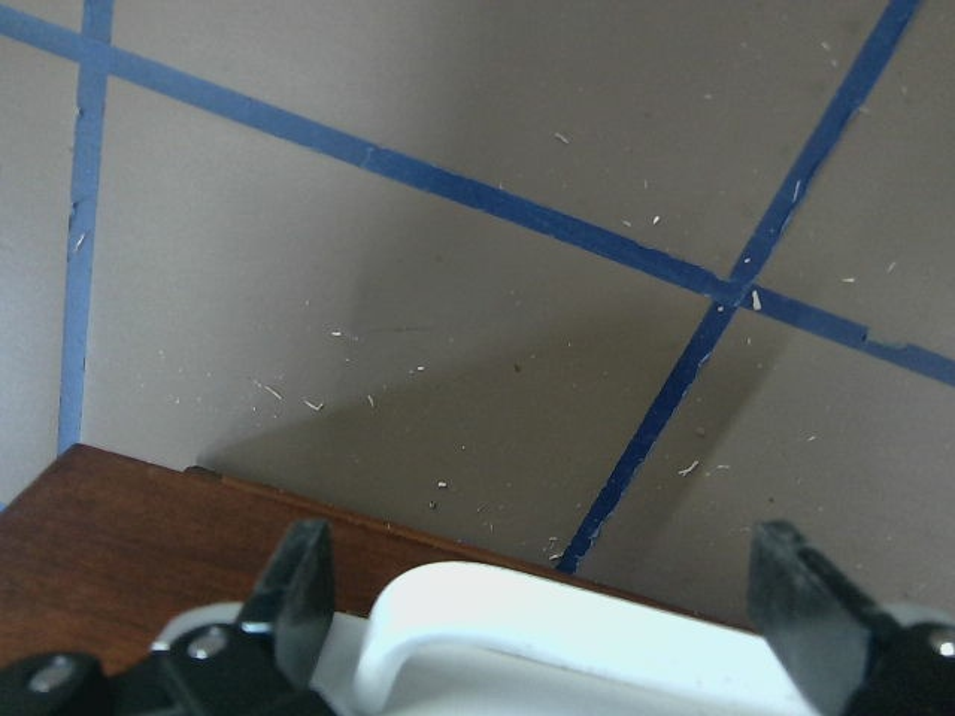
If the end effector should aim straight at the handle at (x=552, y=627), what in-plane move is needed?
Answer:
Right: 0.6 cm, down: 4.5 cm.
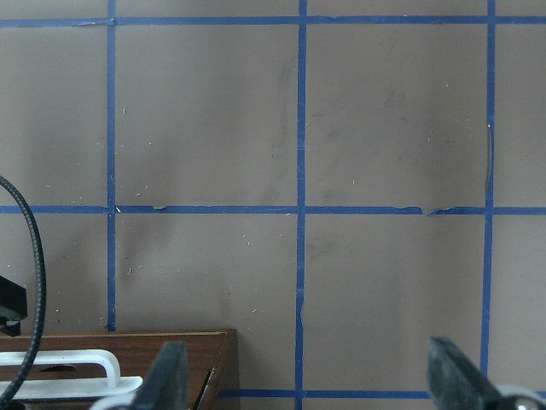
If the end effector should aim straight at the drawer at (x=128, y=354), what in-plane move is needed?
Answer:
Left: 18.5 cm, down: 14.5 cm.
